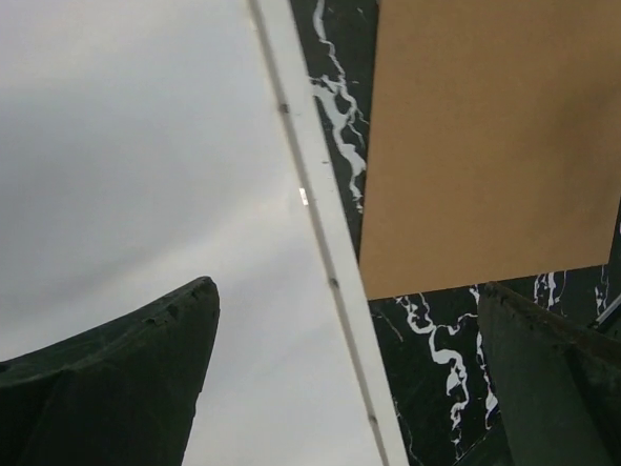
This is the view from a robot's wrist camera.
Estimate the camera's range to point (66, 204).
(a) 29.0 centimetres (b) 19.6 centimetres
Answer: b
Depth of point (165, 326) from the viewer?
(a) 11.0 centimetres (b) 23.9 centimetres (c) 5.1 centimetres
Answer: a
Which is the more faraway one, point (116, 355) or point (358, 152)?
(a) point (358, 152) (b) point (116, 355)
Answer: a
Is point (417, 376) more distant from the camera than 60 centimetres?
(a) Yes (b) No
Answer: b
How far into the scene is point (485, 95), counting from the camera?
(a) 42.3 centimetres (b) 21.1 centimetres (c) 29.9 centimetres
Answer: c
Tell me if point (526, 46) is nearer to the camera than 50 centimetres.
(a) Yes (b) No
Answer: a
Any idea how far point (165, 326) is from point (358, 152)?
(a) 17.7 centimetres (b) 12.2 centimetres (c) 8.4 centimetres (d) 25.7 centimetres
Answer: a
